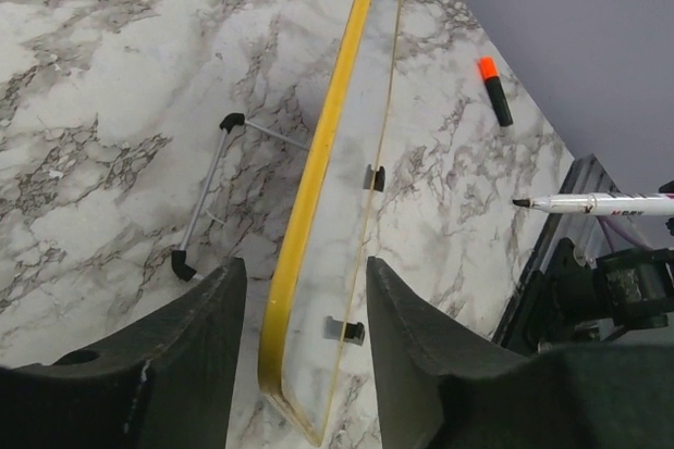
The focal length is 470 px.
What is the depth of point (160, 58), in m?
0.405
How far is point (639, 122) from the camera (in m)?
0.728
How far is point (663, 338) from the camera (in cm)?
72.9
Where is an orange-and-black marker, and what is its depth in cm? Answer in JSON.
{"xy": [495, 91], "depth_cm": 68.3}
